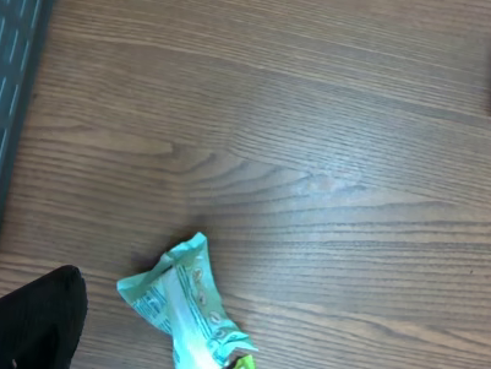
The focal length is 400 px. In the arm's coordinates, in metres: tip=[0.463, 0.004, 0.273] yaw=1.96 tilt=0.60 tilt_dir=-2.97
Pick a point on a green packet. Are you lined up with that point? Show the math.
Green packet: pixel (172, 294)
Spot straight below the gripper: (243, 223)
Offset right in the image ≈ -0.057 m
Offset up in the image ≈ -0.052 m
Image right, in the arm's axes = (cos(yaw), sin(yaw)) = (cos(1.96), sin(1.96)) = (-0.379, 0.925)
Image up, in the arm's axes = (-sin(yaw), cos(yaw)) = (-0.925, -0.379)
Move = offset right × image right + offset up × image up = -0.057 × (-0.379, 0.925) + (-0.052) × (-0.925, -0.379) = (0.070, -0.033) m
Goal = tip + move = (0.463, 0.004) + (0.070, -0.033) = (0.533, -0.029) m
Distance to move = √(0.070² + (-0.033)²) = 0.077 m
Lined up (within 0.02 m)? 0.077 ≥ 0.02, so no
